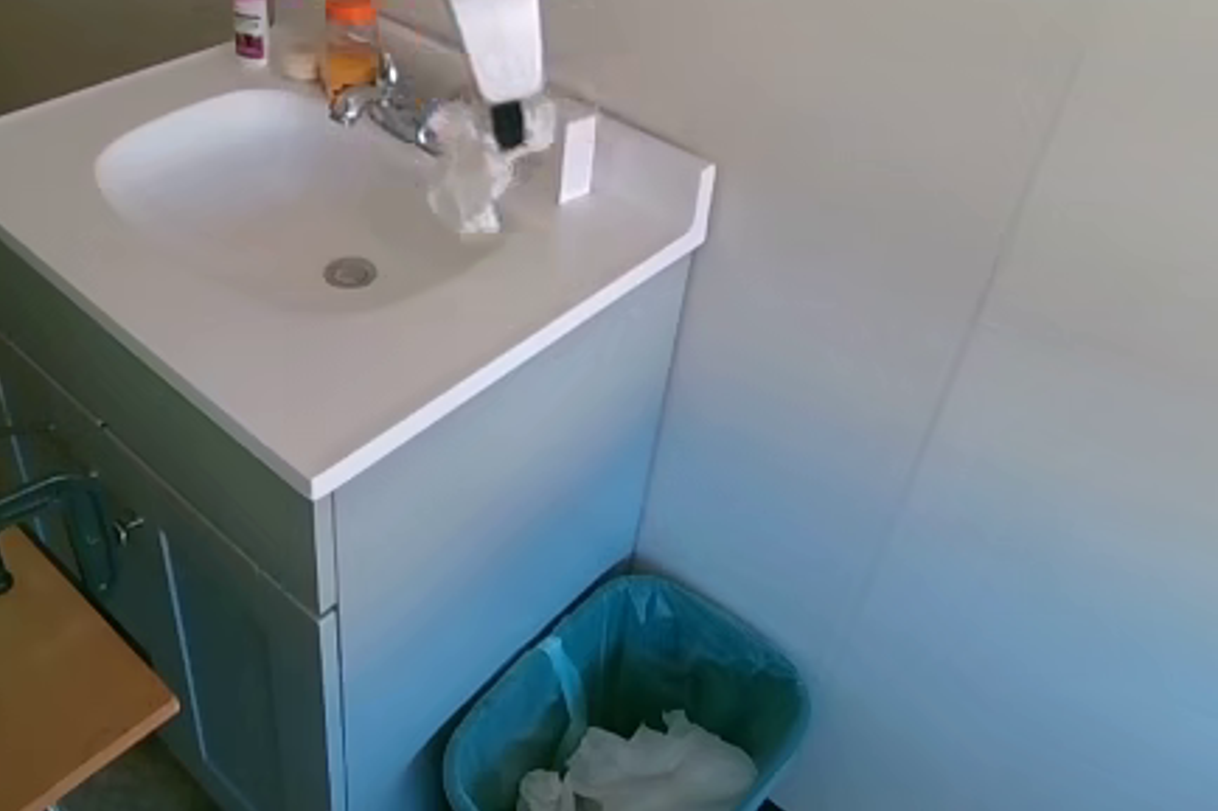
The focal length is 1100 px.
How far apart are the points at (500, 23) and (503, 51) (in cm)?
1.7
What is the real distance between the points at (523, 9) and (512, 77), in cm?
4.0
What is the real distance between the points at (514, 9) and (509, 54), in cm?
2.6
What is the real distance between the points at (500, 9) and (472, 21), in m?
0.017
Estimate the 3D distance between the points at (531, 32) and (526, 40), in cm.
0.6
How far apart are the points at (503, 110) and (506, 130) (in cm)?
1.9
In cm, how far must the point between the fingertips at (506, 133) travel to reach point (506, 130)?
1.2
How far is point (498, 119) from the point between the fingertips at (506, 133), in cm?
2.4
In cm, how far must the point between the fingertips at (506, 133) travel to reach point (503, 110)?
3.0
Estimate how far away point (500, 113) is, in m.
0.751
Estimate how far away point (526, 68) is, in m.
0.628
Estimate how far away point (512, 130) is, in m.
0.765
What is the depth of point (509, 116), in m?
0.754
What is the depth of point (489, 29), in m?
0.612
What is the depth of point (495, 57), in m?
0.622
